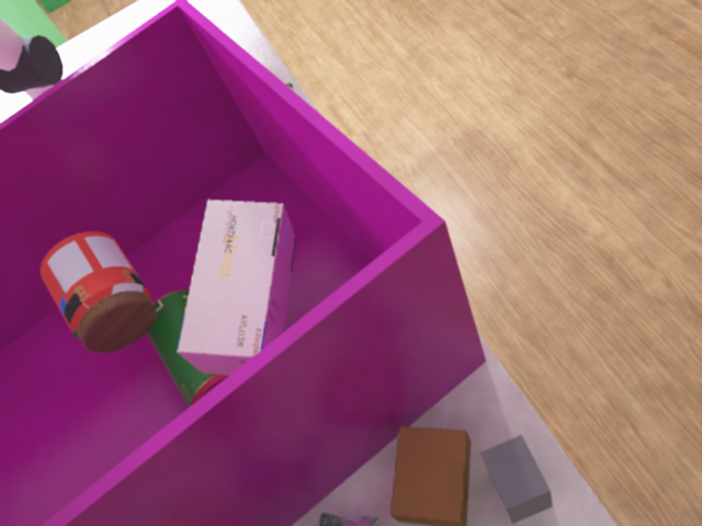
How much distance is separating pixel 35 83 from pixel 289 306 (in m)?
0.43

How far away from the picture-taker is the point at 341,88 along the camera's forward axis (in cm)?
198.7

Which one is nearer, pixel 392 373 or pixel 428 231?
pixel 428 231

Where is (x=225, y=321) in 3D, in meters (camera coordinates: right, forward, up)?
(-0.100, 0.509, -0.047)

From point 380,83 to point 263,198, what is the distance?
1.30 metres

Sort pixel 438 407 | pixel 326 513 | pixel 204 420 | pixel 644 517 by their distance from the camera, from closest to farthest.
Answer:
1. pixel 204 420
2. pixel 326 513
3. pixel 438 407
4. pixel 644 517

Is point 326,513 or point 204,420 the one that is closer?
point 204,420

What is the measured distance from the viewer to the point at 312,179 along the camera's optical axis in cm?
63.9

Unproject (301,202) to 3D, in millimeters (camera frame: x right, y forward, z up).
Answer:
(-57, 735, 70)

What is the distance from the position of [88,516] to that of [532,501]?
29.7 cm

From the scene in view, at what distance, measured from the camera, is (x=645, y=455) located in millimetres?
1198

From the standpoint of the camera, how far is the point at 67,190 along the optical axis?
672 mm

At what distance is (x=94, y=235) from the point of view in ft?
2.02

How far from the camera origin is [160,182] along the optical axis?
73.3 cm

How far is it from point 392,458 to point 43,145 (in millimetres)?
448

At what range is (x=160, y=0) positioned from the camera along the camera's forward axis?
3.506 feet

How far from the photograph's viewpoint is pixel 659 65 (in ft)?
5.49
